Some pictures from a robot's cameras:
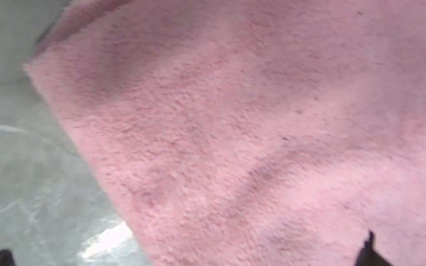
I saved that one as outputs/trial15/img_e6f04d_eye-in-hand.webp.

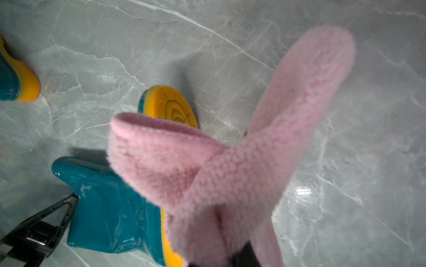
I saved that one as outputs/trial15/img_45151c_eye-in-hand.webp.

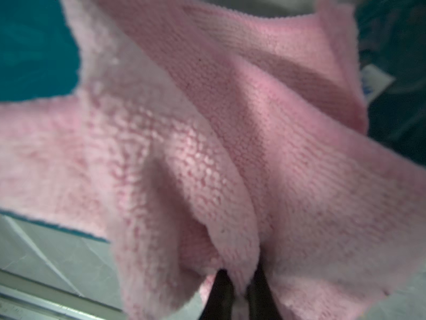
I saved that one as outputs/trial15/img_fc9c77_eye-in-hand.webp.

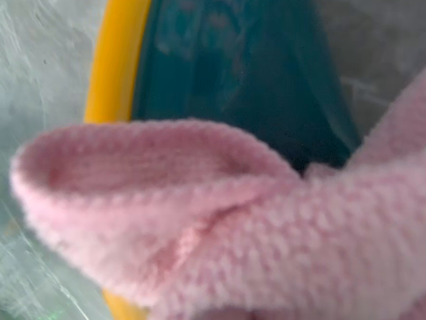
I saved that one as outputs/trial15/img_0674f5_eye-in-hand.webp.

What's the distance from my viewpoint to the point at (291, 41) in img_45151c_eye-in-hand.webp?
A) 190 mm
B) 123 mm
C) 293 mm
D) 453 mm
A) 190 mm

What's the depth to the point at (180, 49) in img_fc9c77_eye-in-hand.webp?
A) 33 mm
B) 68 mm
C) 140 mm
B) 68 mm

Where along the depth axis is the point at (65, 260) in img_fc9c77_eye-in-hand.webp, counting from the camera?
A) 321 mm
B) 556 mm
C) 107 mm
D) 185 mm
D) 185 mm

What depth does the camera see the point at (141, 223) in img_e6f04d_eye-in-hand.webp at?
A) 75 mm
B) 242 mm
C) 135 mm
C) 135 mm

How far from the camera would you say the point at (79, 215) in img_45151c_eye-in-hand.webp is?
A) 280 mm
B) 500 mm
A) 280 mm

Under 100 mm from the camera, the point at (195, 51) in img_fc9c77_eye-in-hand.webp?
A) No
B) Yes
B) Yes

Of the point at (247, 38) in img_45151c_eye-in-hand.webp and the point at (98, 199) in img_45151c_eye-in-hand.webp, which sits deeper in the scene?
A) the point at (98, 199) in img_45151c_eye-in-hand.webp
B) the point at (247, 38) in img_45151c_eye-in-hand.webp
A) the point at (98, 199) in img_45151c_eye-in-hand.webp

